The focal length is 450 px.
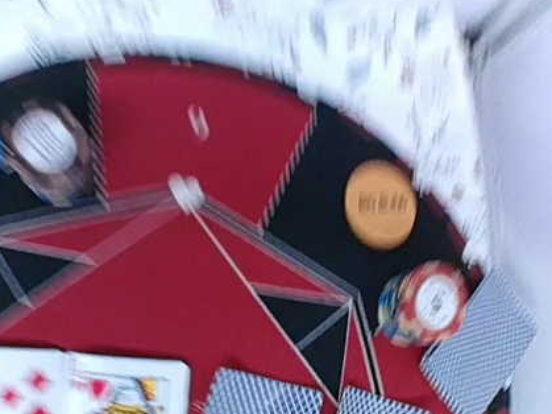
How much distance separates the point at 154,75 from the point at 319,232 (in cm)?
13.8

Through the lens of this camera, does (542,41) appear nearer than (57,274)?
No

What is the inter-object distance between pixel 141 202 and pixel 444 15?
31.0 cm

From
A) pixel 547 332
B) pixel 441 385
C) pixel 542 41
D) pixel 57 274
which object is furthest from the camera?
pixel 542 41

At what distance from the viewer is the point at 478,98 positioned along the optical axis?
15.82 inches

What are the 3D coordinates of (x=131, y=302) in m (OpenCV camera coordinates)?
(-0.075, 0.050, 0.222)

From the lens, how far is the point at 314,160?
275 mm

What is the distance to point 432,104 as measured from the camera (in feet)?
1.054

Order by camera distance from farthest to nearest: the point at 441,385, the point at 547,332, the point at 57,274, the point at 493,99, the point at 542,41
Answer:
1. the point at 493,99
2. the point at 542,41
3. the point at 547,332
4. the point at 441,385
5. the point at 57,274

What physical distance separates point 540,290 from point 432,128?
15.0cm

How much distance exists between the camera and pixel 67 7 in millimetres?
265

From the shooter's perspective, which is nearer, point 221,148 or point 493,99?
point 221,148

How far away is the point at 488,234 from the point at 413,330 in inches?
4.91

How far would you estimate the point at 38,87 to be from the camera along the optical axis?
0.242 m

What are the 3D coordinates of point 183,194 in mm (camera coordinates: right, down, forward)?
(-51, -7, 246)

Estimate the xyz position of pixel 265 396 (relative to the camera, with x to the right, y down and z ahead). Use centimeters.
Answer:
(-0.4, 10.0, 22.5)

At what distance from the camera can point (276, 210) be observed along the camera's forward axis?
0.849 ft

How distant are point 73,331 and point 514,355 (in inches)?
10.97

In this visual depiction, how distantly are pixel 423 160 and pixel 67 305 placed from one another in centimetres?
24.4

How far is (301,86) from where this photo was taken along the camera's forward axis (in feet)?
0.957

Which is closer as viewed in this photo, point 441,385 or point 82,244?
point 82,244

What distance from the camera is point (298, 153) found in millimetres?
274

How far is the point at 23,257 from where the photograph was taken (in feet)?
0.694
